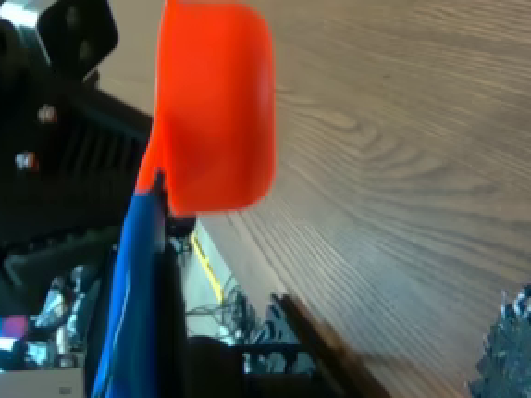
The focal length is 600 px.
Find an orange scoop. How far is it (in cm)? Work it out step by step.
Location: (211, 145)
Endpoints: (200, 212), (232, 2)
Size in pixels = sqrt((232 - 200)^2 + (212 - 2)^2) = 212 px
Real size: about 5.7 cm
Distance from the camera = focal length * real size / size in pixels = 600 * 5.7 / 212 = 16.1 cm
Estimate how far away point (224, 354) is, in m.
0.46
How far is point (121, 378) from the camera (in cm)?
8.0
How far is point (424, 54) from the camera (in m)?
0.47
